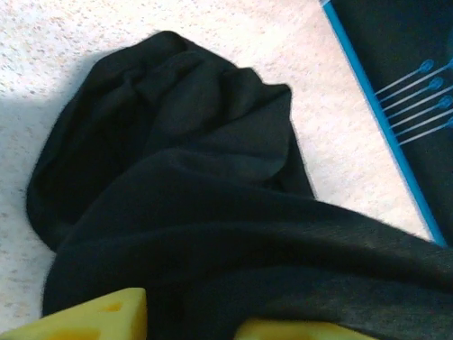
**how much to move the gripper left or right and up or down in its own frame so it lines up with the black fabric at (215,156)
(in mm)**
It's 24mm right and 29mm down.

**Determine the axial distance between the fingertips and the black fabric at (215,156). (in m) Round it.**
Around 0.17m to go.

